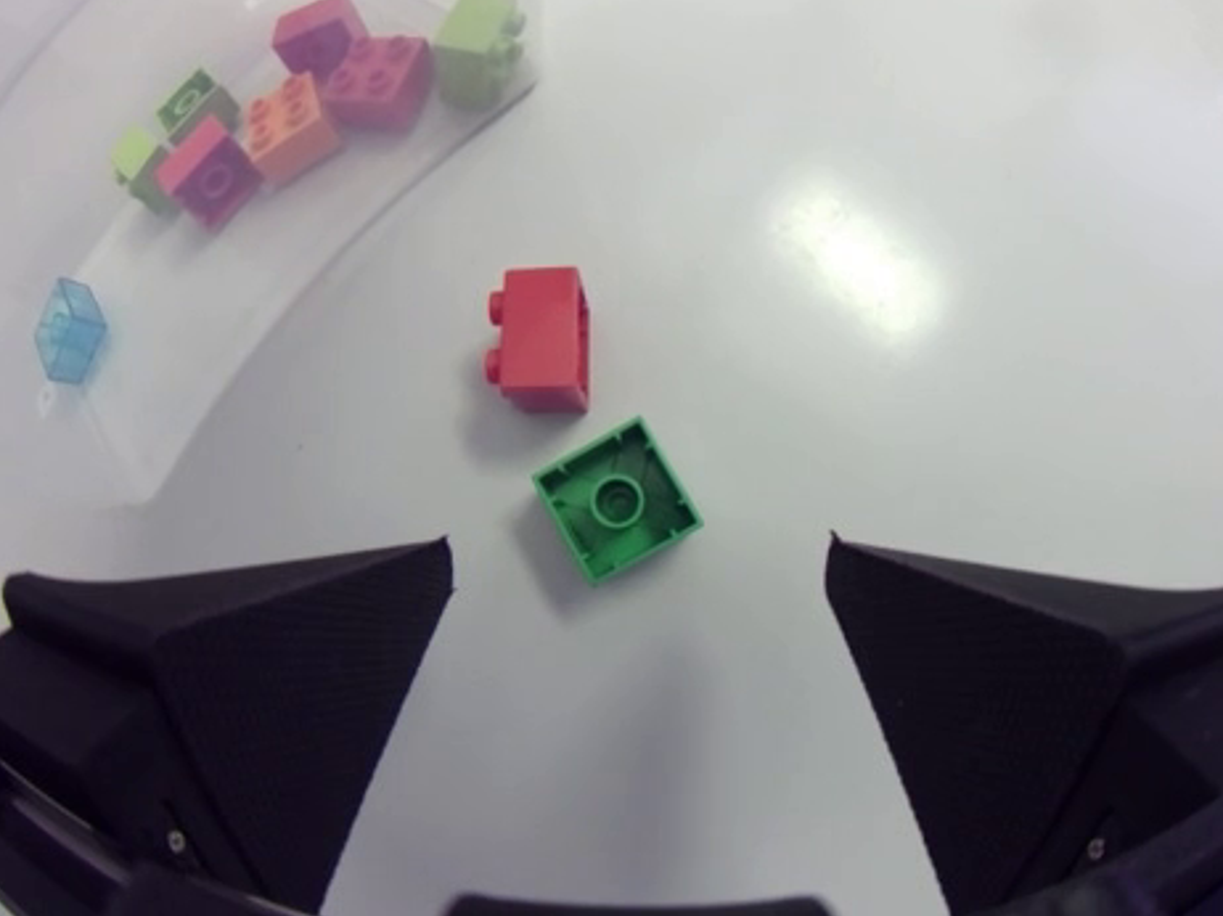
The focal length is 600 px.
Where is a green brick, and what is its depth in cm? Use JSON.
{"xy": [612, 493], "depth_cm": 15.3}
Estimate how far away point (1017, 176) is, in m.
0.189
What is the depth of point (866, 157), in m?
0.189
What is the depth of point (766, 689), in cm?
15.5
